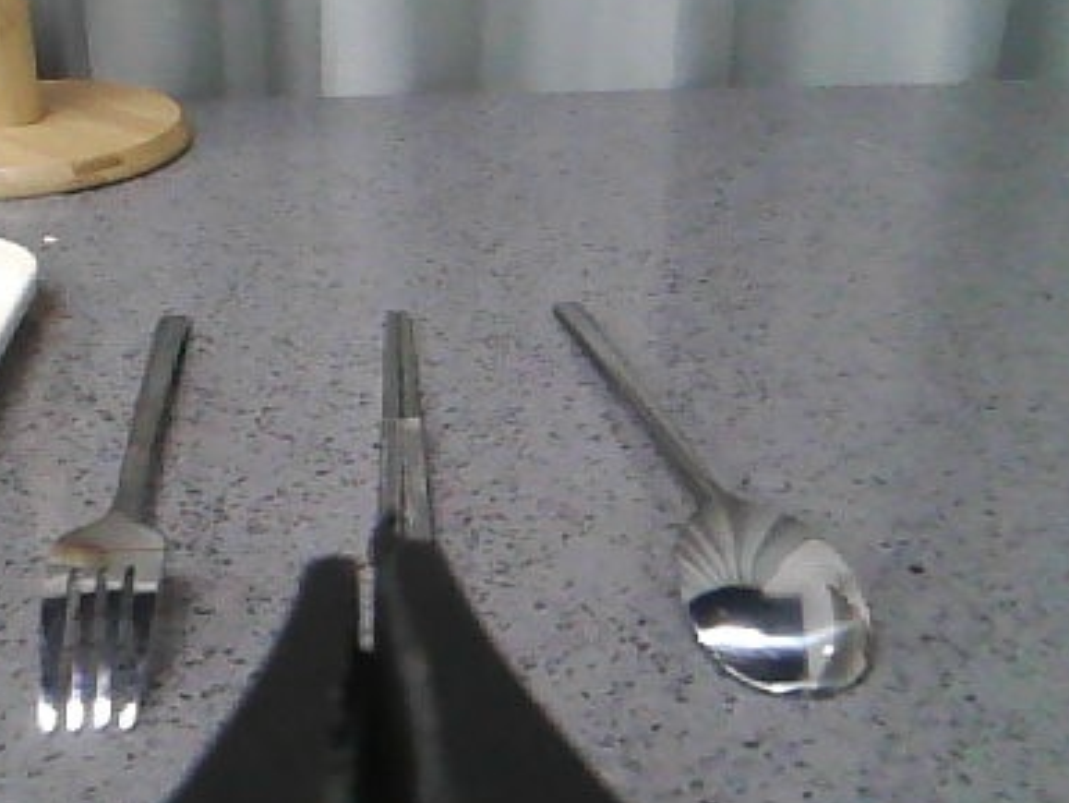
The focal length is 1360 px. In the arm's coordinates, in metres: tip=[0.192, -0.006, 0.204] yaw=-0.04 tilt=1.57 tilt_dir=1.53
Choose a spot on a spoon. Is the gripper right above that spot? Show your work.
Spoon: at (776, 602)
Where the gripper would land: below the image
Offset right in the image ~ 0.076 m
Offset up in the image ~ 0.133 m
Image right, in the arm's axes = (cos(yaw), sin(yaw)) = (cos(-0.04), sin(-0.04)) = (0.999, -0.040)
Image up, in the arm's axes = (-sin(yaw), cos(yaw)) = (0.040, 0.999)
Move = offset right * image right + offset up * image up = 0.076 * (0.999, -0.040) + 0.133 * (0.040, 0.999) = (0.081, 0.130) m
Target = tip + move = (0.192, -0.006) + (0.081, 0.130) = (0.273, 0.124) m
Distance to move = sqrt(0.081**2 + 0.130**2) = 0.153 m
Lined up (within 0.02 m)? 0.153 >= 0.02, so no
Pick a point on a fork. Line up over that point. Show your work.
Fork: at (103, 566)
Where the gripper would land: below the image
Offset right in the image ~ -0.058 m
Offset up in the image ~ 0.137 m
Image right, in the arm's axes = (cos(yaw), sin(yaw)) = (cos(-0.04), sin(-0.04)) = (0.999, -0.040)
Image up, in the arm's axes = (-sin(yaw), cos(yaw)) = (0.040, 0.999)
Move = offset right * image right + offset up * image up = -0.058 * (0.999, -0.040) + 0.137 * (0.040, 0.999) = (-0.052, 0.139) m
Target = tip + move = (0.192, -0.006) + (-0.052, 0.139) = (0.140, 0.133) m
Distance to move = sqrt((-0.052)**2 + 0.139**2) = 0.148 m
Already lined up (within 0.02 m)? 0.148 >= 0.02, so no
